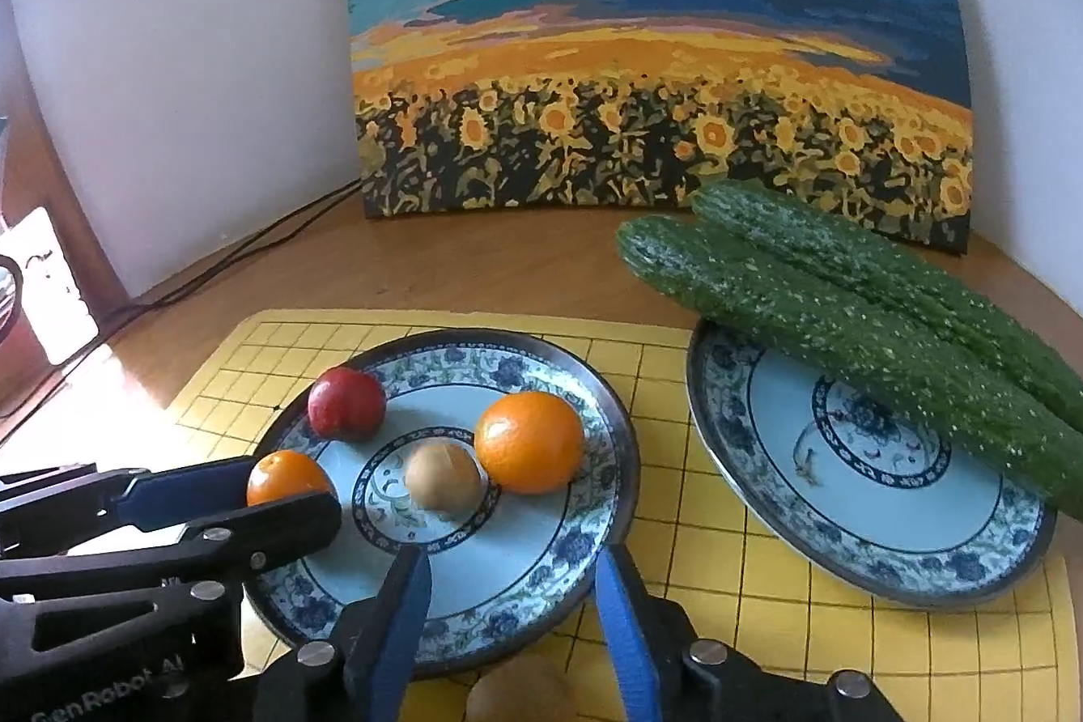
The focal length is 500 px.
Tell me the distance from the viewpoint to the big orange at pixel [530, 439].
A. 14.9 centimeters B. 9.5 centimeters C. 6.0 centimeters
A
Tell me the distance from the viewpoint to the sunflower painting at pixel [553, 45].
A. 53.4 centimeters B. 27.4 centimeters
B
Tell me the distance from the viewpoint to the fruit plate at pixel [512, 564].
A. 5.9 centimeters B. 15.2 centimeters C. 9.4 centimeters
B
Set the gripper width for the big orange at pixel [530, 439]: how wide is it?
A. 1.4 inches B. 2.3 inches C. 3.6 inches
A
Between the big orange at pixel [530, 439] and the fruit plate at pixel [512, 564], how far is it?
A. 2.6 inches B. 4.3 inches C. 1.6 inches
C
